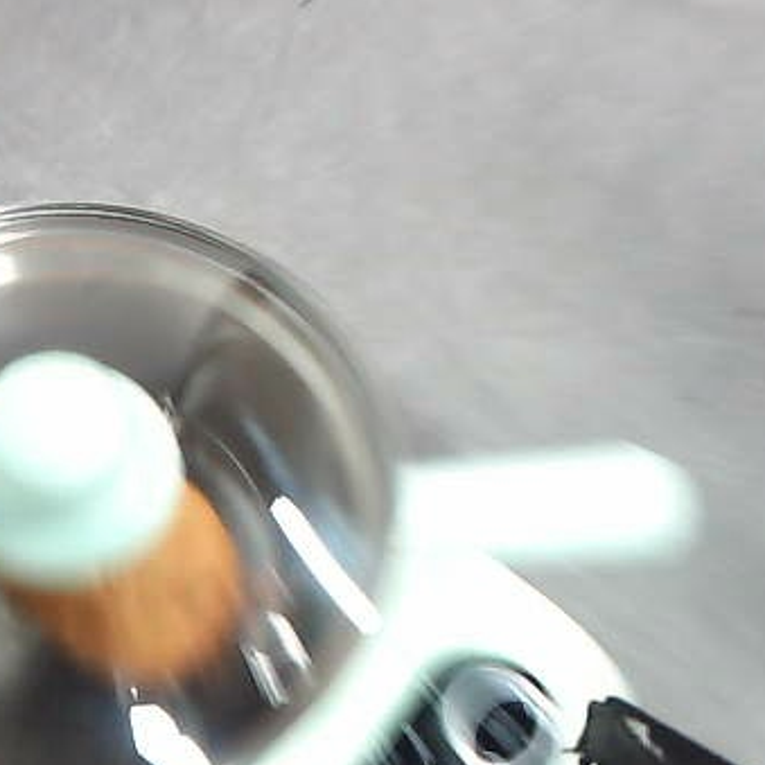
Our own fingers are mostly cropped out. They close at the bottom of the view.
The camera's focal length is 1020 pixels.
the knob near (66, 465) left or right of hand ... Left.
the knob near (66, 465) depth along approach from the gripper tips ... 0.086 metres.
